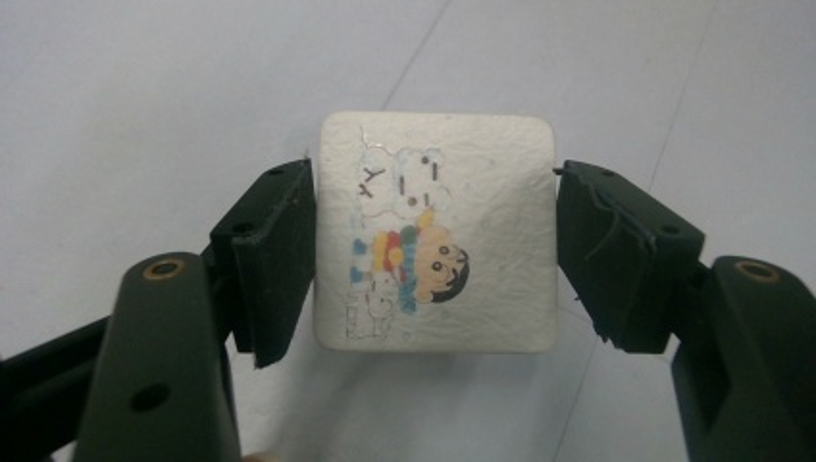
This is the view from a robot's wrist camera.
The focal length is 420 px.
**Question:** Is the small white card too wide to be grasped by fingers that can open only to 10 cm? (Y/N)
**Answer:** N

**Question:** Direction check: does moving the small white card to the tile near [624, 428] mean going left or right in the image?
**Answer:** right

**Question:** Image-space vertical direction needed to move the small white card onto the tile: up or down?
**Answer:** down

